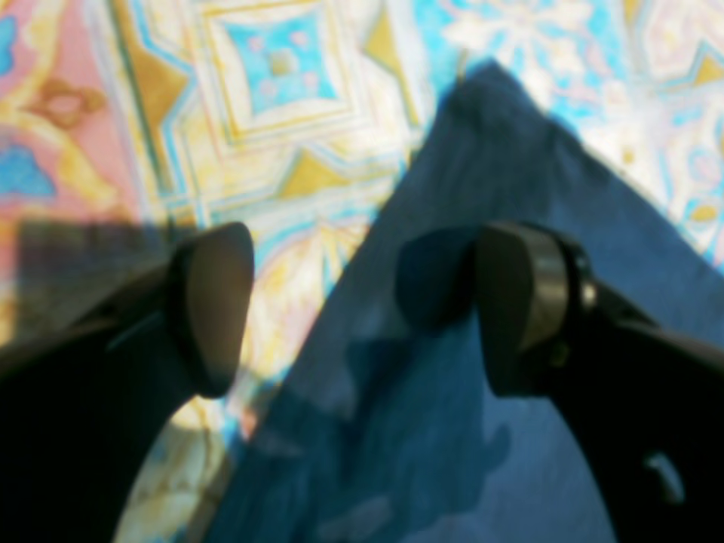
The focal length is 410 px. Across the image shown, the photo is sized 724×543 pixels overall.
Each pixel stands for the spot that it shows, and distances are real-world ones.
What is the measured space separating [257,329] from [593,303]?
8.7 cm

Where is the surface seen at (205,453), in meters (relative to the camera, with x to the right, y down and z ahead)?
(-0.044, 0.051, 0.115)

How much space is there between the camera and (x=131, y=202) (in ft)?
0.376

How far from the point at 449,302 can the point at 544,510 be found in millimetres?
71

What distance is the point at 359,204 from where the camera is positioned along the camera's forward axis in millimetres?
129

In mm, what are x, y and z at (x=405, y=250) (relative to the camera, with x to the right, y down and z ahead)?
(13, -6, 120)

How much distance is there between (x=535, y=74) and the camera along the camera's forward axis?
14.6 centimetres

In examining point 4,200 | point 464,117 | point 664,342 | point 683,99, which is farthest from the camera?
point 683,99

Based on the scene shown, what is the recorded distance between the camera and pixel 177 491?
0.371 feet

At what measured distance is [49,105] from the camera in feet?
0.365

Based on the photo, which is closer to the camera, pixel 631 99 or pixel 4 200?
pixel 4 200

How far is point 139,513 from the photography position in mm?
111

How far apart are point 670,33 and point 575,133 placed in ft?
0.223

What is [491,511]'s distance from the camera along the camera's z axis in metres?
0.119

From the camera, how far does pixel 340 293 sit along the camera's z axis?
0.408 ft

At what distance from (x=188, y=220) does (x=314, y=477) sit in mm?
82

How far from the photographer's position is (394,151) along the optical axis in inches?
5.22

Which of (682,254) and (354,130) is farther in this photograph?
(682,254)

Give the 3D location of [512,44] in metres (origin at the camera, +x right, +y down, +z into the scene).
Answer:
(0.054, -0.081, 0.144)

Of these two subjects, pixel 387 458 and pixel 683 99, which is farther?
pixel 683 99

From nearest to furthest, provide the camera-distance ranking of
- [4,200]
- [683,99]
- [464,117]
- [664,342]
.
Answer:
[664,342], [4,200], [464,117], [683,99]

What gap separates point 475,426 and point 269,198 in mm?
91

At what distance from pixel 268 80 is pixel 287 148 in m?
0.021
